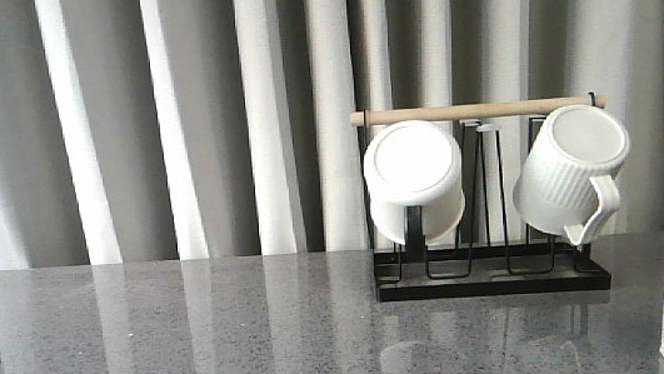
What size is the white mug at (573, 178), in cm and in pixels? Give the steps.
Actual size ≈ 12.0 cm
Edge pixels: (551, 233), (603, 110)
Size in pixels = √((603 - 551)² + (233 - 110)²) = 134 px
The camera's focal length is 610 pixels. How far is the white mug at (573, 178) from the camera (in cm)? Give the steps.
Distance from the camera = focal length · actual size / size in pixels = 610 · 12.0 / 134 = 54.6 cm
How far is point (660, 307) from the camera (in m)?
0.540
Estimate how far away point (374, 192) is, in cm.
54.8
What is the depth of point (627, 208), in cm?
79.8
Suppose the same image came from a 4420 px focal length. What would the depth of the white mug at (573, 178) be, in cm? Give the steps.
Distance from the camera = focal length · actual size / size in pixels = 4420 · 12.0 / 134 = 395.8 cm
